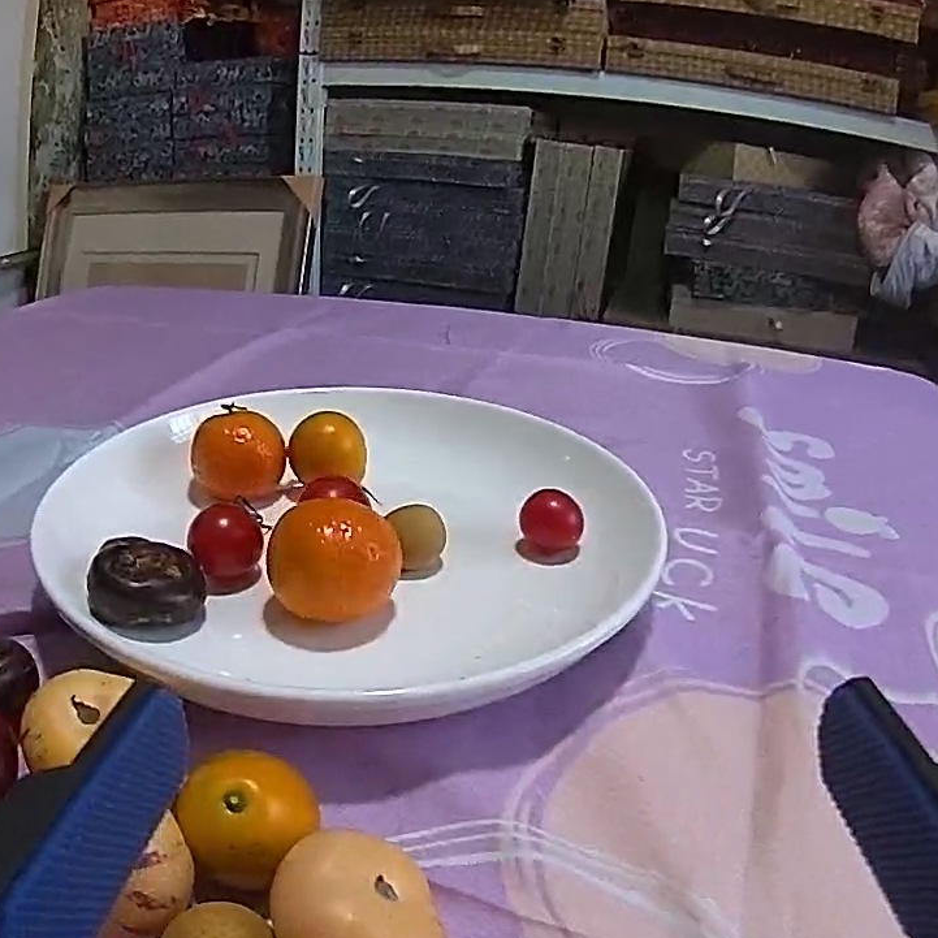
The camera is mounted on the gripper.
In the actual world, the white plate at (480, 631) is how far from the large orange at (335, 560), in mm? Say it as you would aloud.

Sixty-three millimetres.

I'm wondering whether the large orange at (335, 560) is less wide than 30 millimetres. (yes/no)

No.

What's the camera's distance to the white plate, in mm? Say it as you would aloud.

Two hundred eighty-seven millimetres.

